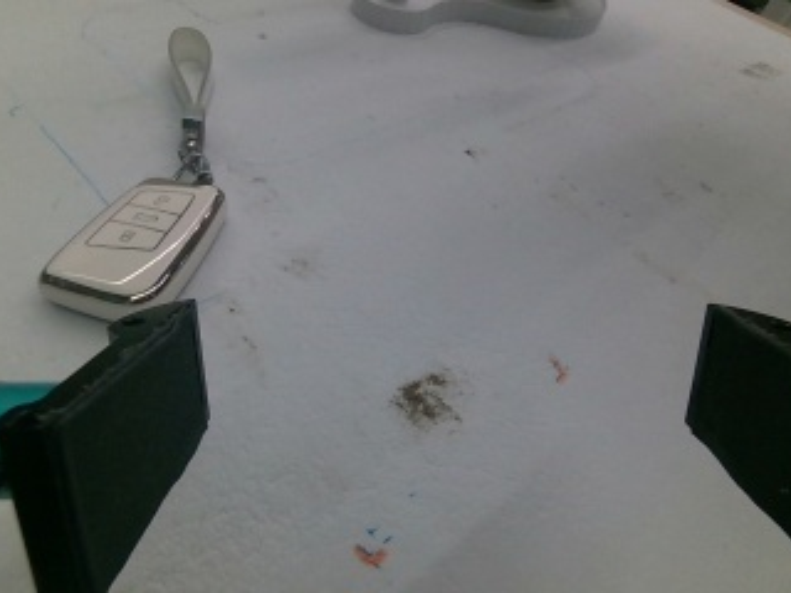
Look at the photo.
Q: Seen by the camera, which item is not farther left, the car key fob seen at (122,270) or the orange fleck seen at (372,559)?
A: The orange fleck
Q: If pixels are streamed from the bottom row upward, does the orange fleck seen at (372,559) arrive before the car key fob seen at (122,270)?
A: Yes
Q: To find the car key fob seen at (122,270) in the image after spotting the orange fleck seen at (372,559), should I look right or left?
A: Left
